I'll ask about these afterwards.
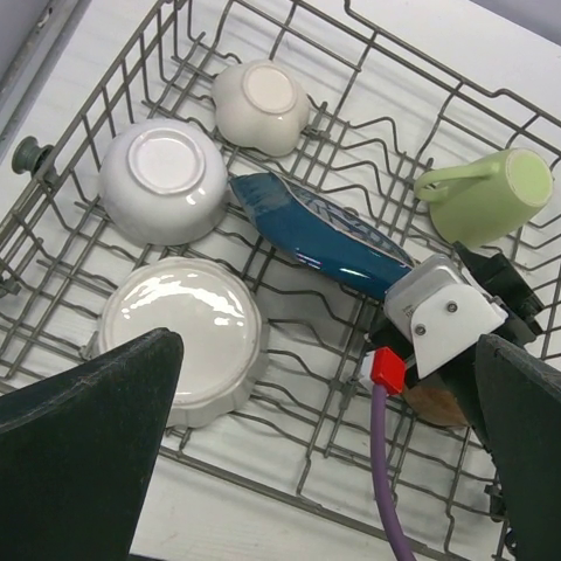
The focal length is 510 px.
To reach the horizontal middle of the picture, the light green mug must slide left.
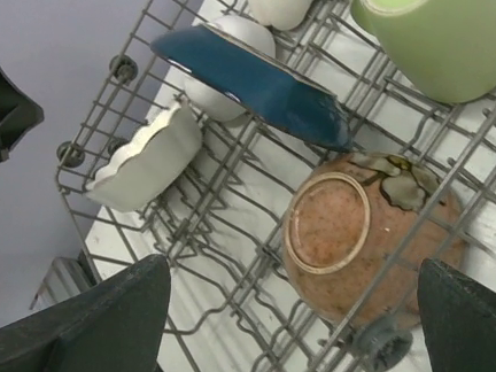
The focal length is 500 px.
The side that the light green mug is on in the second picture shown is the right.
